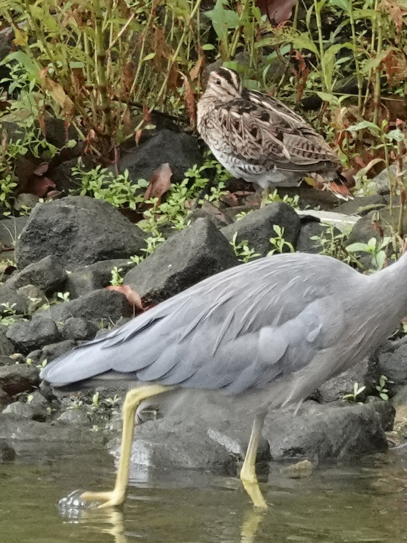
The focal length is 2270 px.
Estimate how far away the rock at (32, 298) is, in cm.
1437.5
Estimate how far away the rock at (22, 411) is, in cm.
1190.6
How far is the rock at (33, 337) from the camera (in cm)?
1318.0
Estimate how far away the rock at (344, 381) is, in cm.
1220.3
